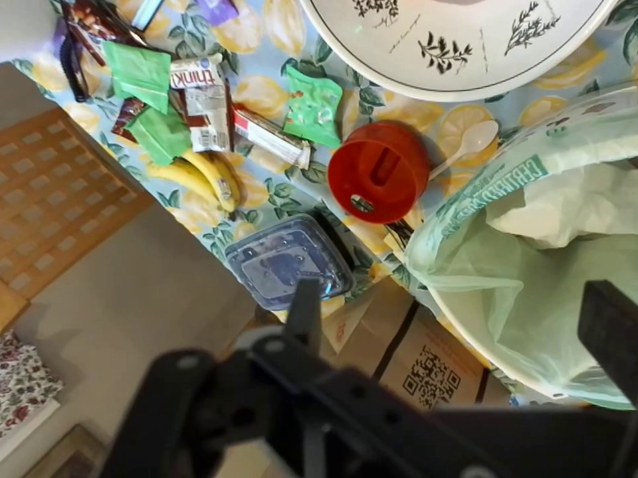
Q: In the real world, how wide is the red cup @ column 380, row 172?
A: Something like 0.141 metres.
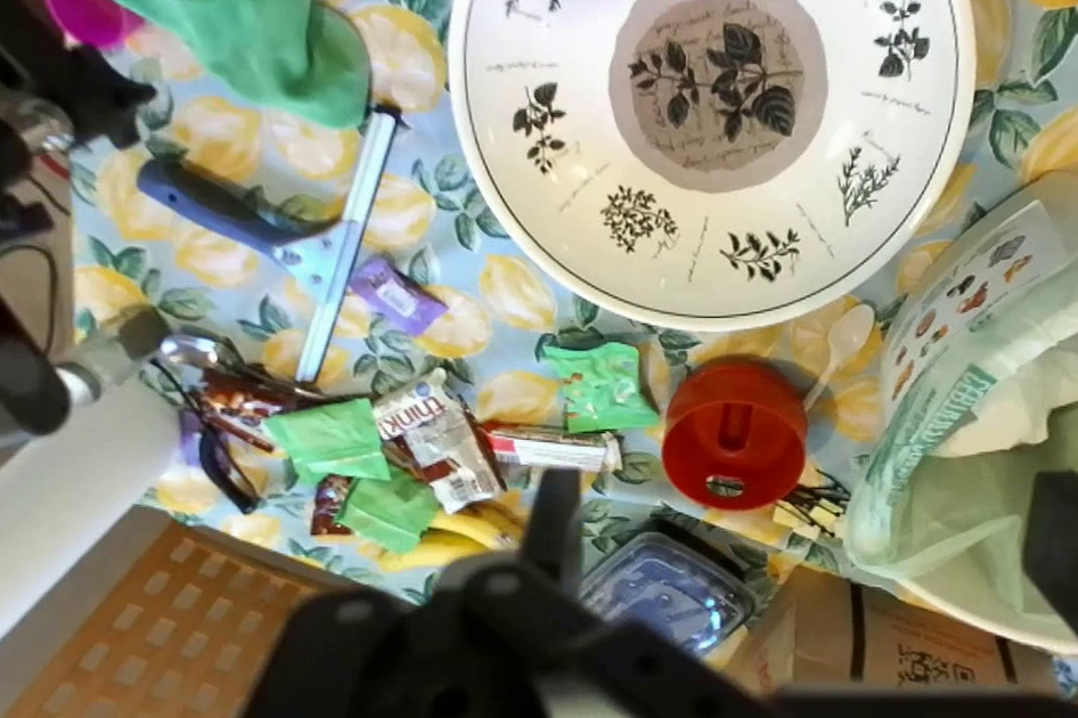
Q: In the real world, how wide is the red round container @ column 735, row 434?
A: Something like 0.120 metres.
